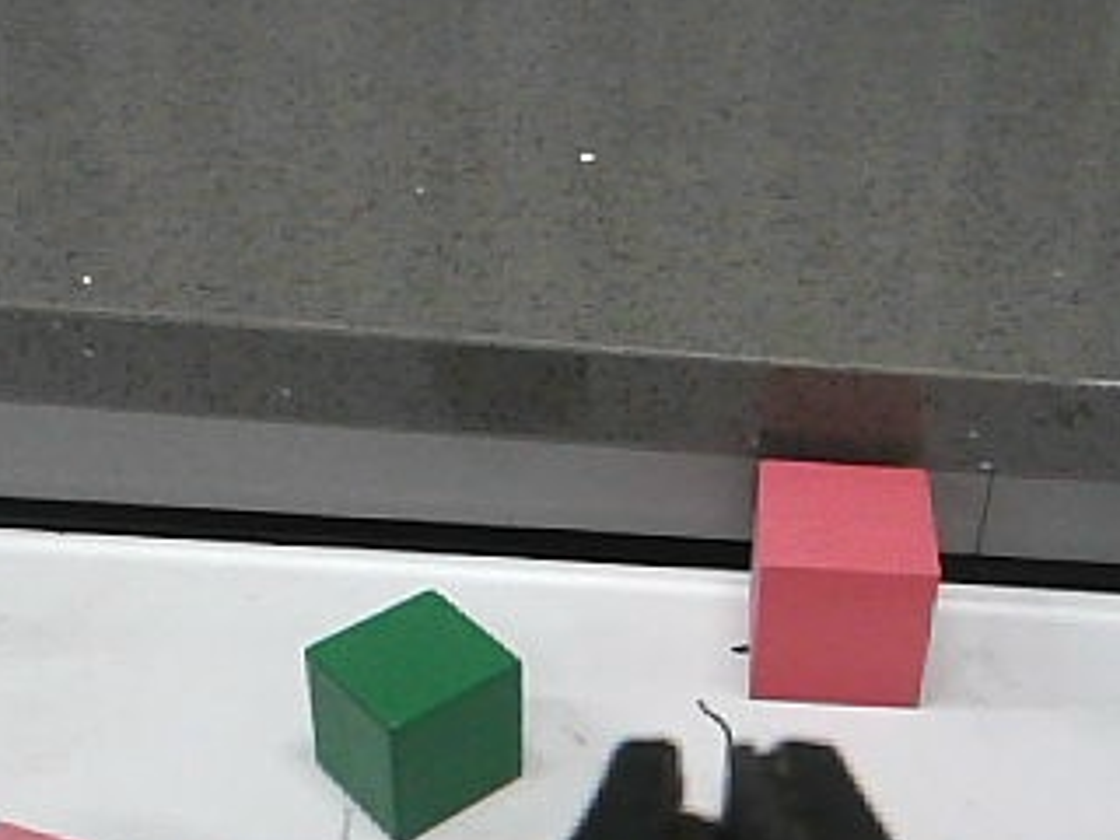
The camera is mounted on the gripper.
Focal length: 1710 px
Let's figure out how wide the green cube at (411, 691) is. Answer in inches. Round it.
About 3 inches, judging by the image.
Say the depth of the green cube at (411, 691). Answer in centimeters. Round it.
Around 51 centimeters.
